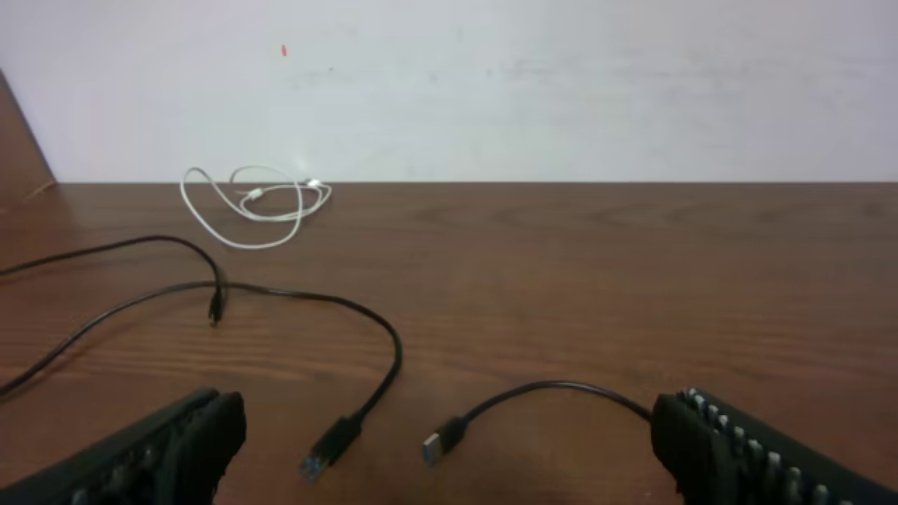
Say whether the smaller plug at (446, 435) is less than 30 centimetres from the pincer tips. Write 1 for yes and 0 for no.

1

